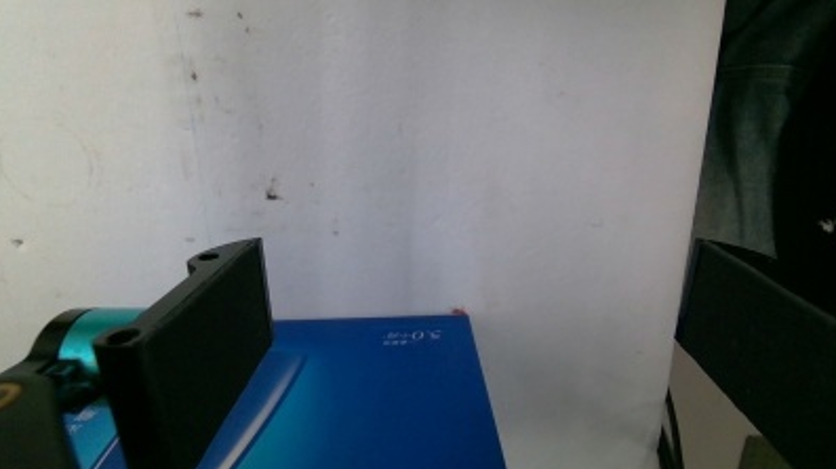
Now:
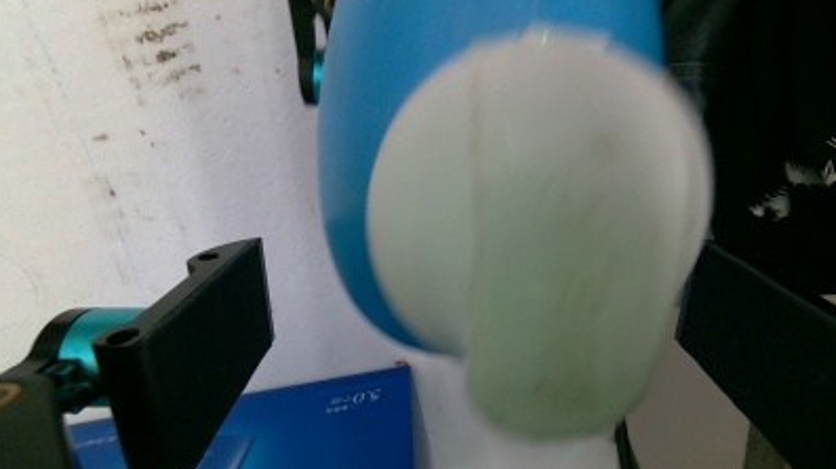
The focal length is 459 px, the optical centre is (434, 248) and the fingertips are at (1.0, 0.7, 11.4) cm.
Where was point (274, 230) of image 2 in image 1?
[356, 144]
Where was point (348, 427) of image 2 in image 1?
[406, 362]
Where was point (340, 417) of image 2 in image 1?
[397, 351]
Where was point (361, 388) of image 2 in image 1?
[419, 327]
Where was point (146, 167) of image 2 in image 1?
[235, 54]
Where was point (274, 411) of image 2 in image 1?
[326, 336]
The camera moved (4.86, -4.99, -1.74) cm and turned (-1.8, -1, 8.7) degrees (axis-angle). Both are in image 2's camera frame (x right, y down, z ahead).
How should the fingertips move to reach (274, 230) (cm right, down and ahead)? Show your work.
Match in image 1: (356, 144)
Lens distortion: small
Without the rotation = (356, 144) rotated by (1.8, 1, -8.7) degrees = (348, 142)
Shift in y = 142 - 230 = -88 px
Pixels from centre = 142 - 248 = -106 px
Depth = (focal length * move down - pixels from centre * move ahead) / shift = (459 * (-4.99) - (-106) * (-1.74)) / (-88) = (-2290.41 - 184.44) / (-88) = -2474.85 / (-88) = 28.1 cm
Right of the camera = (x - centre x) * depth / focal length = (274 - 434) * 28.1 / 459 = -9.8 cm
Down from the camera = (y - centre y) * depth / focal length = (230 - 248) * 28.1 / 459 = -1.1 cm
Offset = (right, down, depth) - fingertips = (-9.8, -1.1, 28.1) - (1.0, 0.7, 11.4) = (-10.8, -1.8, 16.7) cm
Between the fingers? no
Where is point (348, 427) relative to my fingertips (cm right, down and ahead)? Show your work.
Match in image 1: (406, 362)
Lens distortion: small
Without the rotation = (406, 362) rotated by (1.8, 1, -8.7) degrees = (431, 349)
Shift in x = 431 - 348 = 83 px
Pixels from centre = 431 - 434 = -3 px
Depth = (focal length * move right - pixels from centre * move ahead) / shift = (459 * 4.86 - (-3) * (-1.74)) / 83 = (2230.74 - 5.22) / 83 = 2225.52 / 83 = 26.8 cm
Right of the camera = (x - centre x) * depth / focal length = (348 - 434) * 26.8 / 459 = -5.0 cm
Down from the camera = (y - centre y) * depth / focal length = (427 - 248) * 26.8 / 459 = 10.5 cm
Offset = (right, down, depth) - fingertips = (-5.0, 10.5, 26.8) - (1.0, 0.7, 11.4) = (-6.0, 9.8, 15.4) cm
Between the fingers? no
